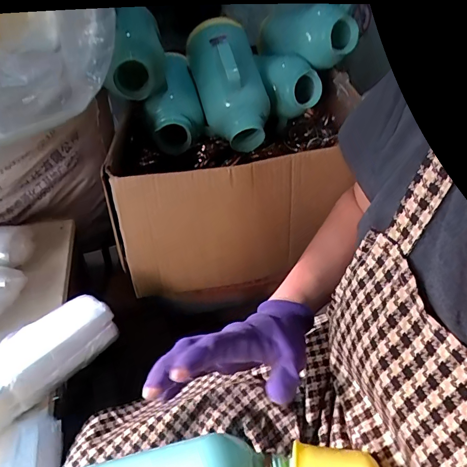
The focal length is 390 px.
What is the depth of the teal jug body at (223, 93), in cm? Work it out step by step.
Opposite edges: (209, 19), (250, 152)
Real span ≈ 27.8 cm
Apparent span = √((250 − 209)² + (152 − 19)²) = 139 px
Distance = focal length × real span / apparent span = 390 × 27.8 / 139 = 78.0 cm
